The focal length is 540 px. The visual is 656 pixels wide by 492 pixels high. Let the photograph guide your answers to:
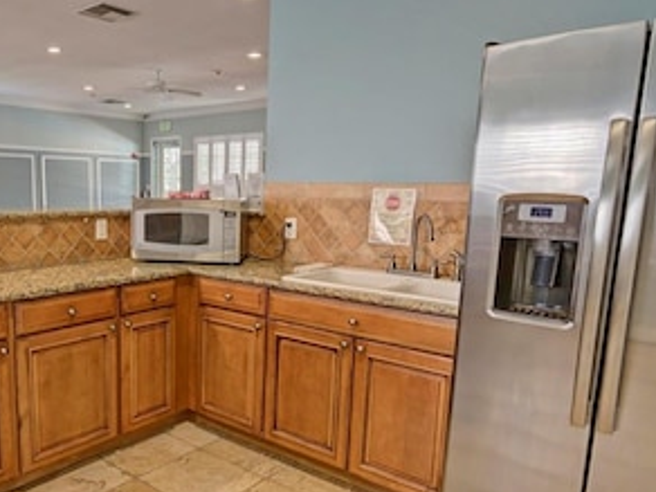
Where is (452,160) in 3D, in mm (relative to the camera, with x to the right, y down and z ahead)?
(493, -365, 2624)

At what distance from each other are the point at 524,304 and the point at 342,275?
1.10m

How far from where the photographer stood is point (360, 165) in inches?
111

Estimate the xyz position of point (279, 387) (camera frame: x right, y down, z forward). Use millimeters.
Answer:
(-249, 668, 2519)

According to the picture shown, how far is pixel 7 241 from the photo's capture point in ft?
7.74

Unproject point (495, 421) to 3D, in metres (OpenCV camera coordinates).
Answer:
(0.48, 0.55, 1.83)

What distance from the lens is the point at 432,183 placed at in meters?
2.67

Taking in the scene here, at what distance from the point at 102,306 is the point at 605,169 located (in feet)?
6.18

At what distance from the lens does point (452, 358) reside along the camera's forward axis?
2117 millimetres

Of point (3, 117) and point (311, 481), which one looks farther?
point (3, 117)

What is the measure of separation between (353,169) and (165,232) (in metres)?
1.04

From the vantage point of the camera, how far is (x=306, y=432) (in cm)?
246

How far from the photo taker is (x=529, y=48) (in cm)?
176

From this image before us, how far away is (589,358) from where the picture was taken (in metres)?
1.69

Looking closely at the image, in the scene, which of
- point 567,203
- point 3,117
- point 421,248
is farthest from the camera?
point 3,117

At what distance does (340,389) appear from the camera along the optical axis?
7.77 feet

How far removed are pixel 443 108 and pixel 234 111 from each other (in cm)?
748

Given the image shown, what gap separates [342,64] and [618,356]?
6.00 ft

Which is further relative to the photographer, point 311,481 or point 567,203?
point 311,481

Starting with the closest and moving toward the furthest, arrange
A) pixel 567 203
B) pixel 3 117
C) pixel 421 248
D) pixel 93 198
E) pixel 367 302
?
pixel 567 203, pixel 367 302, pixel 421 248, pixel 3 117, pixel 93 198

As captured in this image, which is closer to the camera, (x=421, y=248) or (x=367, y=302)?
(x=367, y=302)

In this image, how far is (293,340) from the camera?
2.47m

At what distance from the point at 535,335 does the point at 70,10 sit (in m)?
4.27
